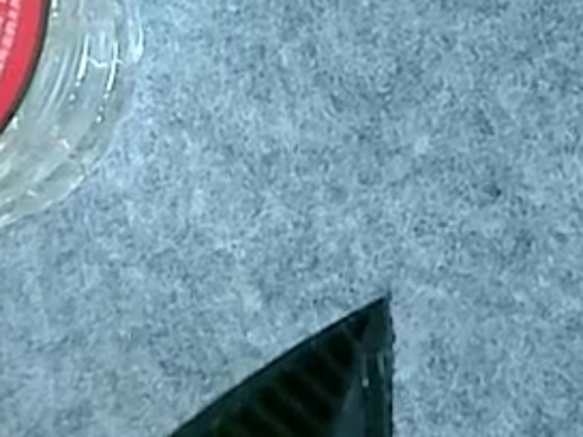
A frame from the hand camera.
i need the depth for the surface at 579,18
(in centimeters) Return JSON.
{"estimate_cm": 15.7}
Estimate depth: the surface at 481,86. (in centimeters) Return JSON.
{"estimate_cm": 16.1}
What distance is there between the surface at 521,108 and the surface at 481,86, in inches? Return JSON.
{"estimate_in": 0.3}
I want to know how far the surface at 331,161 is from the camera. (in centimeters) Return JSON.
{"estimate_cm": 16.8}
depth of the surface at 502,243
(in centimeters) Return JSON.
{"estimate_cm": 15.8}
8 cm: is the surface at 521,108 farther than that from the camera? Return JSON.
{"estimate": true}
